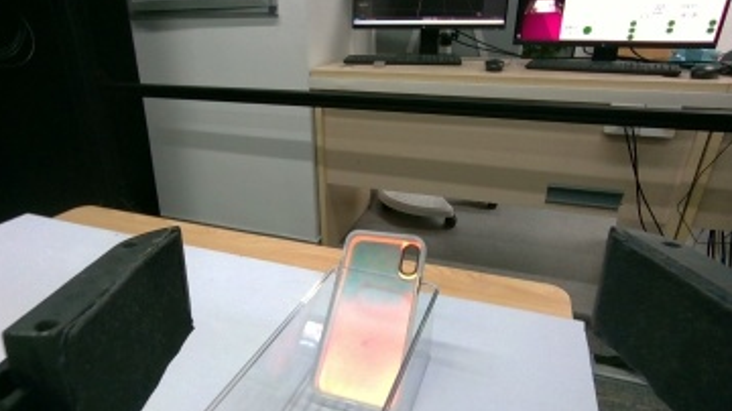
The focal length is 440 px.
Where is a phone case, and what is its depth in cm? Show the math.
Position in the image: (371, 314)
Edge pixels: (352, 400), (388, 235)
Apparent size = √((388 − 352)² + (400 − 235)²) = 169 px
Physical size ≈ 14.3 cm
Depth = focal length × physical size ÷ apparent size = 440 × 14.3 ÷ 169 = 37.2 cm
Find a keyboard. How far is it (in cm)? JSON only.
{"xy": [541, 64], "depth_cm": 146.9}
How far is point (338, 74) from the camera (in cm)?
148.4
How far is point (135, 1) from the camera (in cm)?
162.6
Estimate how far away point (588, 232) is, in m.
2.023
